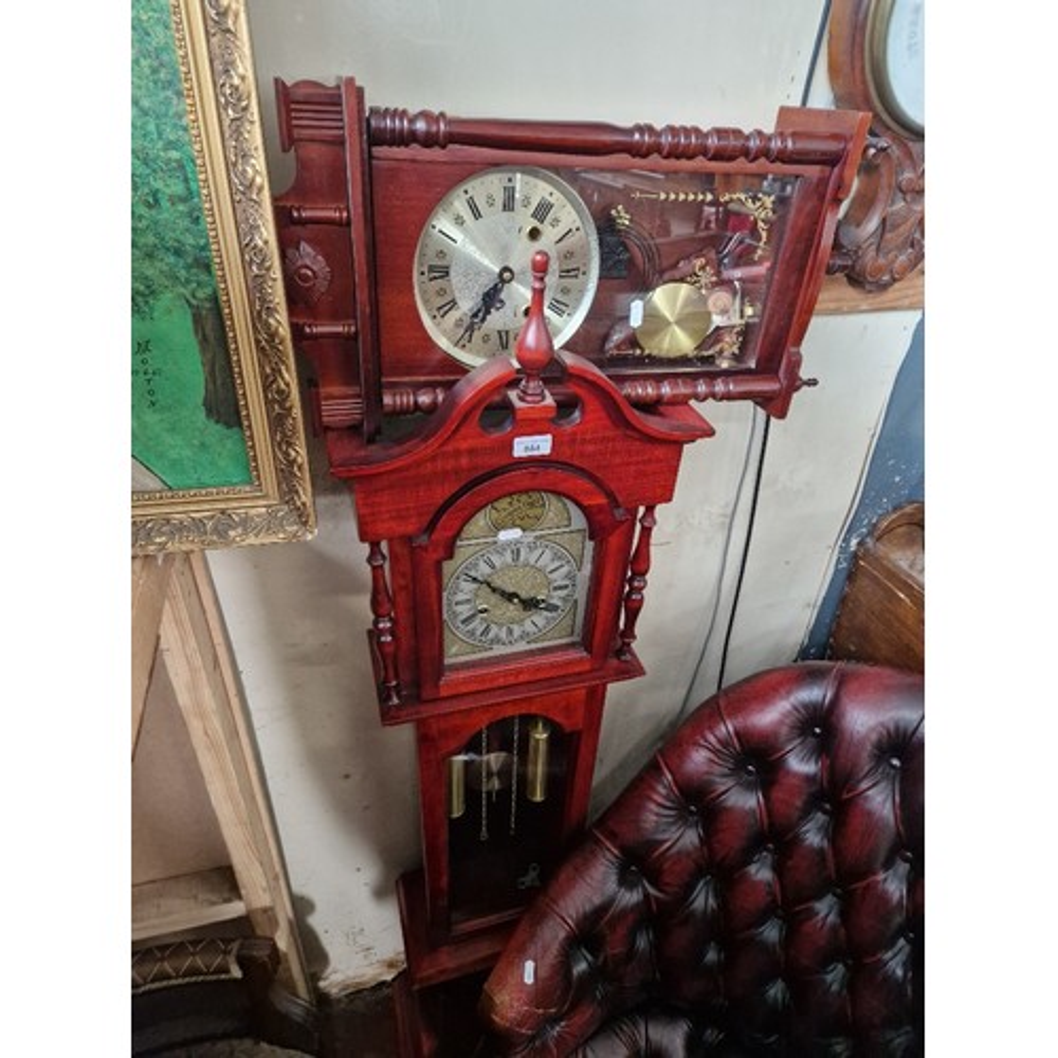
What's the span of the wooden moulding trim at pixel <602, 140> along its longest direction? 49.3 cm.
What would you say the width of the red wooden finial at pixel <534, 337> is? 3.4 cm.
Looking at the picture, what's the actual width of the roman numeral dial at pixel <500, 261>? 20.6 cm.
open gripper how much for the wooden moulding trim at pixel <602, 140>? 3.1 cm.
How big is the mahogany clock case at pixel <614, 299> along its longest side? 61.1 cm.
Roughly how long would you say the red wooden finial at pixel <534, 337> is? 15.2 cm.
